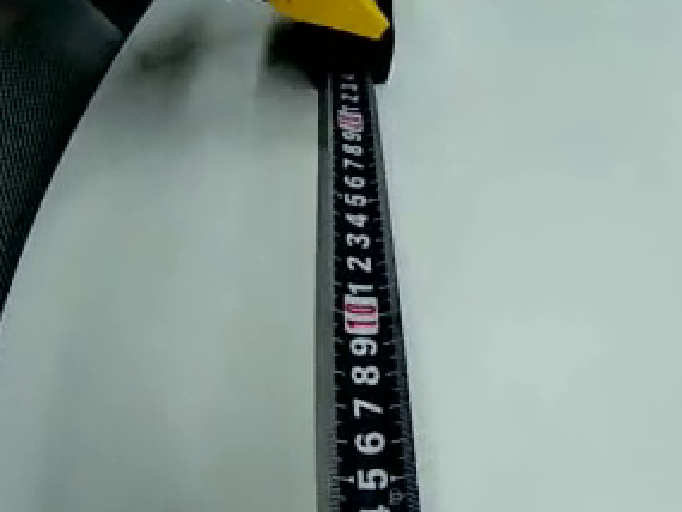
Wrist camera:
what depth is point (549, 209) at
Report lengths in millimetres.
188 mm

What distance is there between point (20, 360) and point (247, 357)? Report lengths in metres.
0.097 m

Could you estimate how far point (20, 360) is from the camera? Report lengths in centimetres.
16.8 cm

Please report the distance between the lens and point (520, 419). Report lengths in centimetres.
13.8 cm

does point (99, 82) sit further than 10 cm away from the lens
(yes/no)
Yes

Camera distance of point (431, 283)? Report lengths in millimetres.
170 mm

